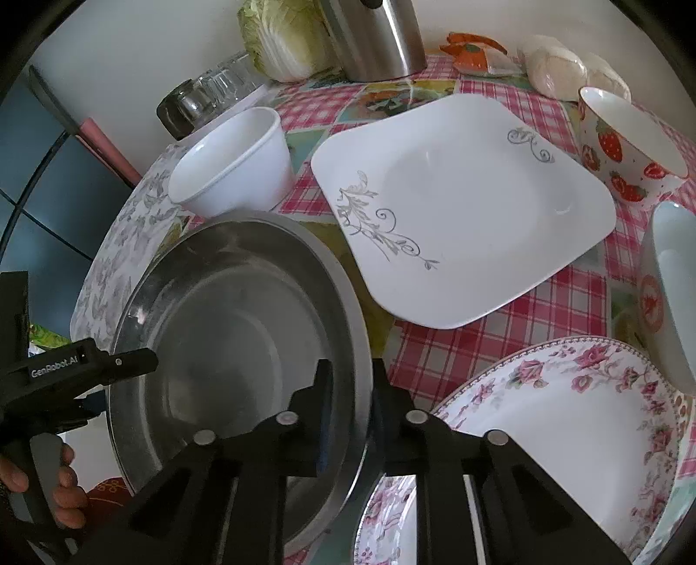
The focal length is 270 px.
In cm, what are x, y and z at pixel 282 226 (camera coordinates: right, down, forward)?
(-3.7, -4.2, 14.8)

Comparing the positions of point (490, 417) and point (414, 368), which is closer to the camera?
point (490, 417)

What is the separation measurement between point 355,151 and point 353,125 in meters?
0.080

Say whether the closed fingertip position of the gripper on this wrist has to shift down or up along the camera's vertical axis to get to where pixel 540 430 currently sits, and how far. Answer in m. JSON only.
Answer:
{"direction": "down", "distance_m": 0.026}

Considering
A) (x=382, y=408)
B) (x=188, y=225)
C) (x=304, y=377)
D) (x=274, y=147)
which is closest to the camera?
(x=382, y=408)

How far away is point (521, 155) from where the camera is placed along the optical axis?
0.468ft

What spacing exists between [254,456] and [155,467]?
17.4 centimetres

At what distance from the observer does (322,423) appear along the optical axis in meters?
0.080

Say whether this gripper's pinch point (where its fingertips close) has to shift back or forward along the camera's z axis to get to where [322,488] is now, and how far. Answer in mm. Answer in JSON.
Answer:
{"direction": "back", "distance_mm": 20}

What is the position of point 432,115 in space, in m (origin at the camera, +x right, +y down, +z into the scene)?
(0.069, -0.148, 0.171)

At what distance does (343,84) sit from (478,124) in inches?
9.22

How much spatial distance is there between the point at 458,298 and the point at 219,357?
15.4cm

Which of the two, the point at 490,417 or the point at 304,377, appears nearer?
the point at 490,417

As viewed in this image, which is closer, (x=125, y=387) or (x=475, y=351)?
(x=475, y=351)

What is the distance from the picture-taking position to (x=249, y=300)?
0.175 meters

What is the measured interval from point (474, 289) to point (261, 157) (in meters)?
0.158

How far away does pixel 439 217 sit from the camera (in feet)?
0.494

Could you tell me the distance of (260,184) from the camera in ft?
0.587

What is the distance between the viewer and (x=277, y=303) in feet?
0.545

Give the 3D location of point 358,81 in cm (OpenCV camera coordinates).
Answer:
(1.6, -30.5, 28.3)

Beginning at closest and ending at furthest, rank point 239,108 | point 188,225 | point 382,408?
point 382,408 → point 188,225 → point 239,108

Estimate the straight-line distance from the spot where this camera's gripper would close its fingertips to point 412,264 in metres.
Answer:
0.064

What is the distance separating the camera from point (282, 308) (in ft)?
0.536

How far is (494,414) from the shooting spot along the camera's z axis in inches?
3.86

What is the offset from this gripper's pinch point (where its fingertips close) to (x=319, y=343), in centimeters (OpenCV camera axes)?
(-1.6, -1.2, 1.7)

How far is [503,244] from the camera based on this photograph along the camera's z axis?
0.427 ft

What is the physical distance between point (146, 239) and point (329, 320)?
12.28 inches
